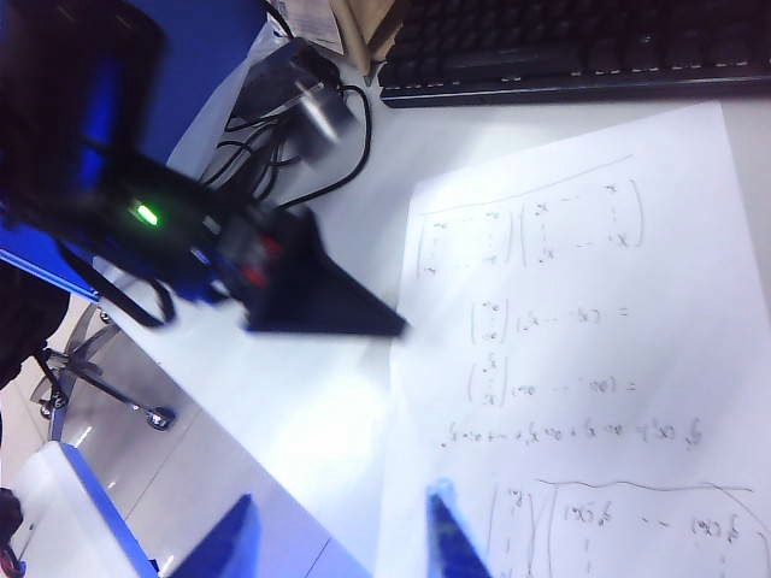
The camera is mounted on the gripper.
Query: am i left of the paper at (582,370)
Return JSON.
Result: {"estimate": true}
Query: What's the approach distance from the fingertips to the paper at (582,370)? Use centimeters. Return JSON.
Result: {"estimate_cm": 17.3}
